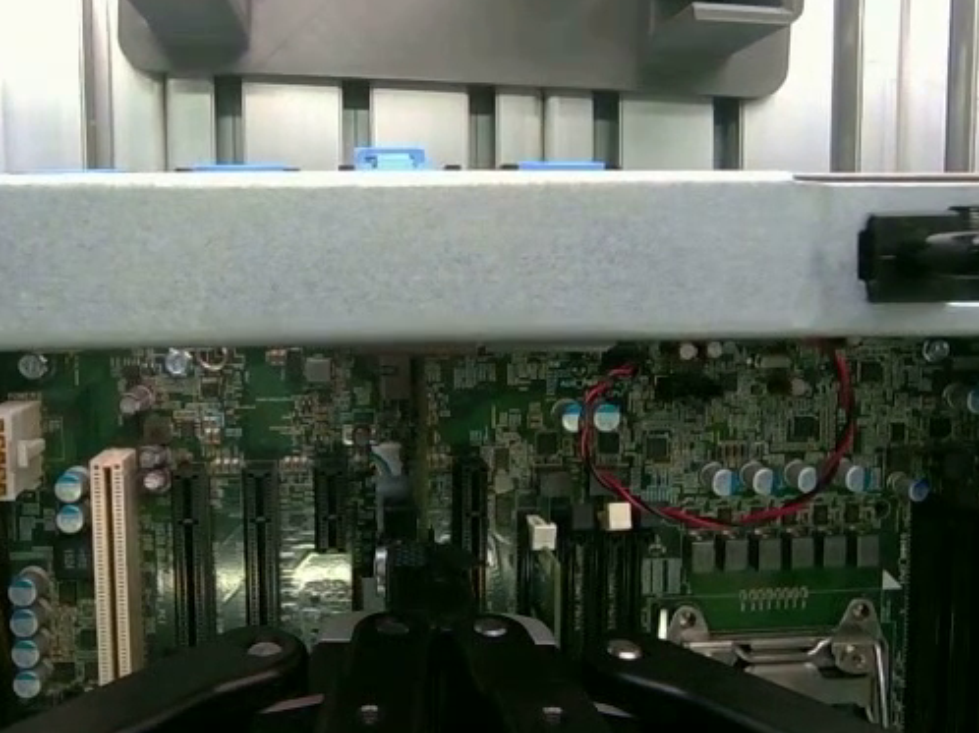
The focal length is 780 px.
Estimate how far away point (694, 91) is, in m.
0.24
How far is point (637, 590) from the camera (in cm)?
23.4
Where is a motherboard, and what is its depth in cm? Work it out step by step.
Position in the image: (714, 496)
Edge pixels: (8, 534), (909, 534)
Size in the image = 909 − 8 = 901 px
True size ≈ 27.3 cm
Depth = focal length × true size / size in the image = 780 × 27.3 / 901 = 23.6 cm
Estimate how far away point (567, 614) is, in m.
0.23
